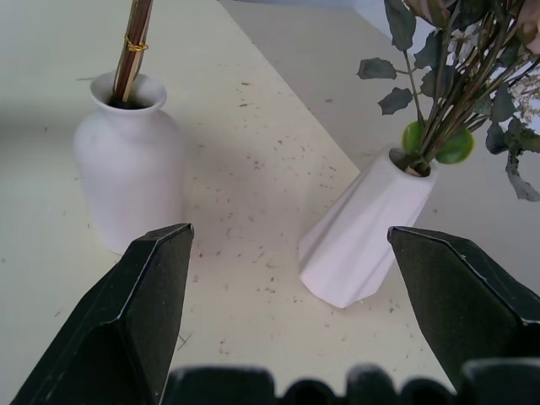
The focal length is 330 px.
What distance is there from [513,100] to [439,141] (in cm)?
4.5

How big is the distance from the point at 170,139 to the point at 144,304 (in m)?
0.187

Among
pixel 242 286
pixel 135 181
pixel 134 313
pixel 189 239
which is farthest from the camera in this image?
pixel 242 286

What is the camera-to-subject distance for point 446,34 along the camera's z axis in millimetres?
181

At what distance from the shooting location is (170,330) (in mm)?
80

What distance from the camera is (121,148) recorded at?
0.213 meters

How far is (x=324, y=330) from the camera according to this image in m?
0.290

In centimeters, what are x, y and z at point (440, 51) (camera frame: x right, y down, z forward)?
(10.3, -8.8, 19.3)

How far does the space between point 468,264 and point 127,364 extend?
7.1 centimetres

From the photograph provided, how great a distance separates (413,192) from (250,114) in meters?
0.306

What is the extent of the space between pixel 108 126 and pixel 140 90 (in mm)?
35

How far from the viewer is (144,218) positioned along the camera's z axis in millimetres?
257

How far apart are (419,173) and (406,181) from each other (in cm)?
2.0

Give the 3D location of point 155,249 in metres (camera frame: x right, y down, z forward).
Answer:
(-0.025, 0.011, 0.075)

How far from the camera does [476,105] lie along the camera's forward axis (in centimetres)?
19.9

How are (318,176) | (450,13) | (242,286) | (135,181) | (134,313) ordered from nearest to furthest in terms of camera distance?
(134,313)
(450,13)
(135,181)
(242,286)
(318,176)

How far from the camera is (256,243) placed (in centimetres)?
33.2

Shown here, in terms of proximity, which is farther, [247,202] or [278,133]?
[278,133]

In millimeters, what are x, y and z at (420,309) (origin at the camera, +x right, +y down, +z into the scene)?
(41, 28, 87)

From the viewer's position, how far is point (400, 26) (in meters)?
0.194

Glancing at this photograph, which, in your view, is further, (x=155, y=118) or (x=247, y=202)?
(x=247, y=202)

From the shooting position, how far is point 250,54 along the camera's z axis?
1.999 feet

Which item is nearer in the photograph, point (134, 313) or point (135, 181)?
point (134, 313)
